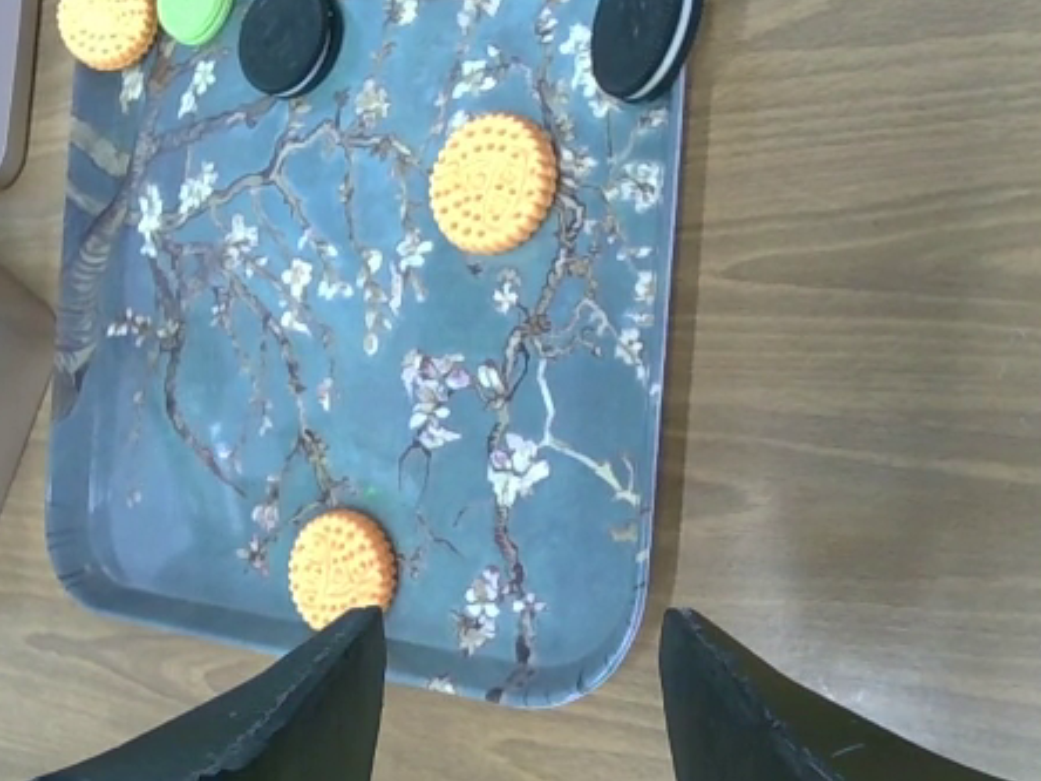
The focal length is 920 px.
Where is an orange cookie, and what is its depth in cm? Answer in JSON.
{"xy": [495, 167], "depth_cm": 31.3}
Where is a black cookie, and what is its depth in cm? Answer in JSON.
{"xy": [650, 3], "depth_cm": 27.6}
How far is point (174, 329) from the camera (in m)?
0.41
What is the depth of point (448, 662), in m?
0.33
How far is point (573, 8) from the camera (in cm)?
31.4
